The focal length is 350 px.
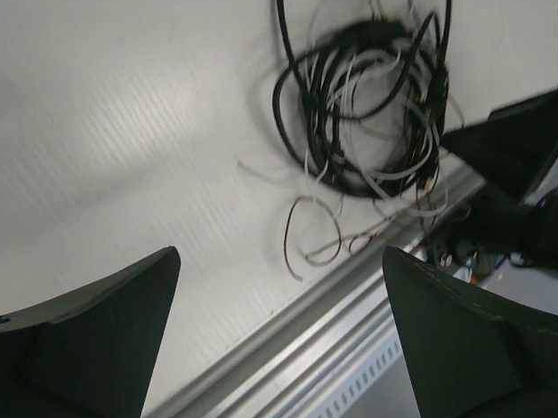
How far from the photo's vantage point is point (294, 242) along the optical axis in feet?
1.01

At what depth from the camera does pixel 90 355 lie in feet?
0.27

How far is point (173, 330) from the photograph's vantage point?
0.870 ft

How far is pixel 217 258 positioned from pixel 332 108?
0.15 m

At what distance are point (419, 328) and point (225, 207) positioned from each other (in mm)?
185

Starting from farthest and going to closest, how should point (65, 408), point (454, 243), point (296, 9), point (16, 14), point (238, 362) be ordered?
point (454, 243) → point (238, 362) → point (296, 9) → point (16, 14) → point (65, 408)

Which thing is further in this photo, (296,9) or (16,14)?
(296,9)

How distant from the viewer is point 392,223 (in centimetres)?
37.5

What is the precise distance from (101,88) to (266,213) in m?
0.14

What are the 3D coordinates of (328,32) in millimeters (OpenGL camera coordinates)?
(41, 145, -285)

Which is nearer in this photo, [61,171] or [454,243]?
[61,171]

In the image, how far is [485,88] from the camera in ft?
1.35

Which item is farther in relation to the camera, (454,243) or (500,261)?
(500,261)

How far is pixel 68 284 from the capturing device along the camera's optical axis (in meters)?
0.22

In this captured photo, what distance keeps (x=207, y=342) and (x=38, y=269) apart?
13.4 cm

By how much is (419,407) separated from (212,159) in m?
0.20

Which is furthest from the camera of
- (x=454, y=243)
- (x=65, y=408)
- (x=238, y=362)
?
(x=454, y=243)

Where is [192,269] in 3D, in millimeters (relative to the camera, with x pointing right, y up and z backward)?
(-65, -45, -264)

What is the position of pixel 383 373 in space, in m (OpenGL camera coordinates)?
(0.124, -0.195, -0.409)

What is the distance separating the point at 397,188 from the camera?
335mm

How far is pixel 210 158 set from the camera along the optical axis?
10.02 inches

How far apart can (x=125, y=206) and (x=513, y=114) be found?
0.874 feet

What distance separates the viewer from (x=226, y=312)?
286 millimetres
